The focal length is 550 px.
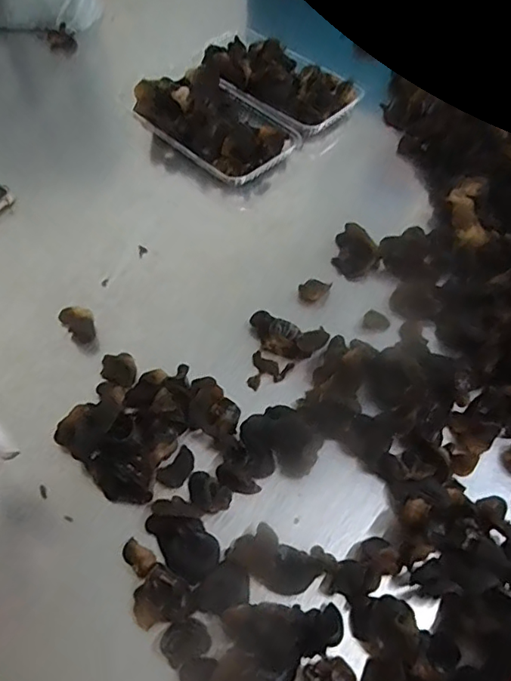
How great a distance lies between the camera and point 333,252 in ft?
1.973

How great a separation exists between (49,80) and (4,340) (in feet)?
1.776

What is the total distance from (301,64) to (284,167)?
0.178 m

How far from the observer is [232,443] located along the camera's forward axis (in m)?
0.448

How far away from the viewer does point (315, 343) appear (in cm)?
52.2

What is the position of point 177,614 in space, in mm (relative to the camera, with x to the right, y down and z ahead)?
(-55, 192, 382)

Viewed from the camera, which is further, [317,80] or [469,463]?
[317,80]

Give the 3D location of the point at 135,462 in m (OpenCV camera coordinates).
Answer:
(-0.092, 0.094, 0.418)

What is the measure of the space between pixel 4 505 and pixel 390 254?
430mm

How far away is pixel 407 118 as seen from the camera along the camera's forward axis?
0.746 metres

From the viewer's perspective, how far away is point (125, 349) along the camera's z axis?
0.509 metres

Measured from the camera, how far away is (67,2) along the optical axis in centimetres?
77.6

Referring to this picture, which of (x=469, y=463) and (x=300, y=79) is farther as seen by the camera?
(x=300, y=79)

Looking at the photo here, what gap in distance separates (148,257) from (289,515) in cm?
30.4

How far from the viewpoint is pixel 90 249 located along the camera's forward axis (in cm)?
57.4

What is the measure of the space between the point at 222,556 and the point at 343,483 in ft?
0.376

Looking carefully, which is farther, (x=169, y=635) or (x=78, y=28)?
(x=78, y=28)

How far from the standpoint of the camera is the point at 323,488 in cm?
44.9

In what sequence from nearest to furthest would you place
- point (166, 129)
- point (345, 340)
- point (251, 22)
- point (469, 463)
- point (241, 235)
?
point (469, 463), point (345, 340), point (241, 235), point (166, 129), point (251, 22)

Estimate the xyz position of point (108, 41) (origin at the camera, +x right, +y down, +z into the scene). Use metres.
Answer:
(-0.230, -0.468, 0.854)

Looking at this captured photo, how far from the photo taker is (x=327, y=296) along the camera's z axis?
1.845 ft

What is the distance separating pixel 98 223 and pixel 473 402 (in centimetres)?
42.7

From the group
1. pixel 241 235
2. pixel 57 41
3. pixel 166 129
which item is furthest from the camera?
pixel 57 41
